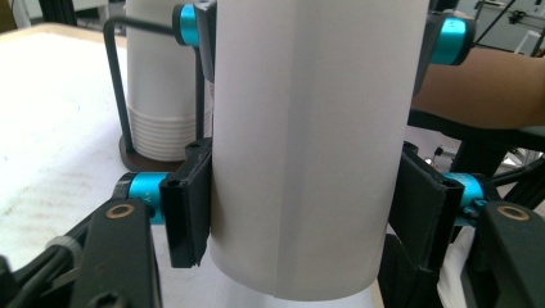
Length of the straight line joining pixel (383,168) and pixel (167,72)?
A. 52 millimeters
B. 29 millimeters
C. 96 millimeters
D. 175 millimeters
D
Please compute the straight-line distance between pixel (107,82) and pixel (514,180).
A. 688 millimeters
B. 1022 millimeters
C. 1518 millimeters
C
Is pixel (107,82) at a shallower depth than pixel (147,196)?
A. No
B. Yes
A
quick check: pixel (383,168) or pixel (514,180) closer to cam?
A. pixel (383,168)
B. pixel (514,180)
A
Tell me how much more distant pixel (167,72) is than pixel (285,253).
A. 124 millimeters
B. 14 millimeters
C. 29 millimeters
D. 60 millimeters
A
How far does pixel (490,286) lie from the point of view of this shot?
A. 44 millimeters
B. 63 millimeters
B
